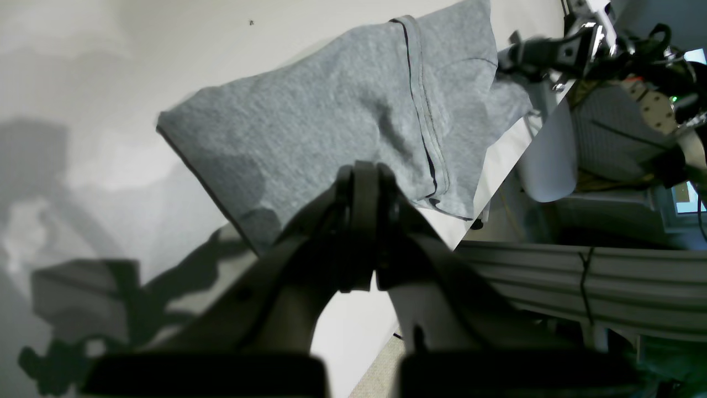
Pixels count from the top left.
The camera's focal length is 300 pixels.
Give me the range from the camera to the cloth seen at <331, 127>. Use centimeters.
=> 26.4 centimeters
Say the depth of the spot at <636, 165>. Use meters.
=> 1.143 meters
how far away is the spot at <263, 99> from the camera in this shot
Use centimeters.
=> 23.1 centimeters
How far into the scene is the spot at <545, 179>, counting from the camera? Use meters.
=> 1.138 meters
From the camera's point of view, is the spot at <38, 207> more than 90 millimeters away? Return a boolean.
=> true
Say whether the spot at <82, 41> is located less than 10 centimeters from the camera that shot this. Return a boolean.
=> false
